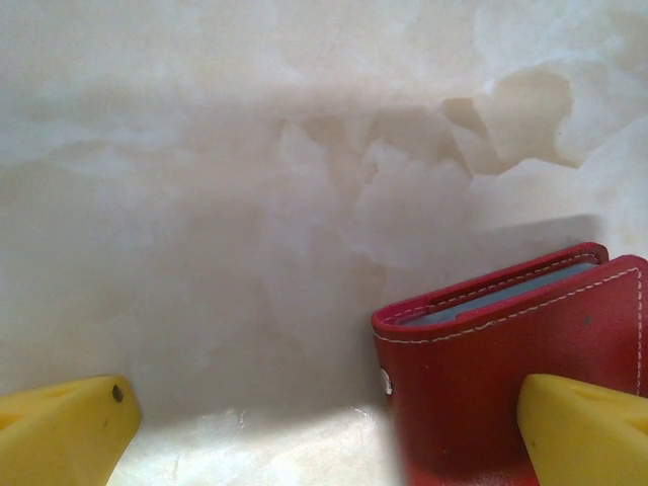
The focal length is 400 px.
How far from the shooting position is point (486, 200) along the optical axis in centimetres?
10.7

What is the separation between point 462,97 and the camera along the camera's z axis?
10.1 centimetres

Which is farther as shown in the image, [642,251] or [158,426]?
[642,251]

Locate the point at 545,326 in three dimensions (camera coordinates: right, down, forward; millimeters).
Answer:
(55, 19, 95)

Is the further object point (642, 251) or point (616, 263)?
point (642, 251)

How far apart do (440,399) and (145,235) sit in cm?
7.7

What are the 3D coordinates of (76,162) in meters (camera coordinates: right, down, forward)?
(-0.051, -0.018, 0.083)

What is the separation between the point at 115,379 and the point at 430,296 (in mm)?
79

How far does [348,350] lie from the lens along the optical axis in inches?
4.08

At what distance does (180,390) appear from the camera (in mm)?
95

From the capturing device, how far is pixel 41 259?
0.276ft

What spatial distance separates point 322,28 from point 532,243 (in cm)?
8.0

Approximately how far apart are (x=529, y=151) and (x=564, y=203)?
0.019m

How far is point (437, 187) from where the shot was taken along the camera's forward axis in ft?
0.339

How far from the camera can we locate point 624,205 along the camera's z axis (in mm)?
118

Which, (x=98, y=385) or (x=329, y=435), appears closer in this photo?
(x=98, y=385)

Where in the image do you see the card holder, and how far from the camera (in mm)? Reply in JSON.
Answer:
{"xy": [506, 344], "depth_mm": 92}

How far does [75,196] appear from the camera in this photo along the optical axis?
8.4cm
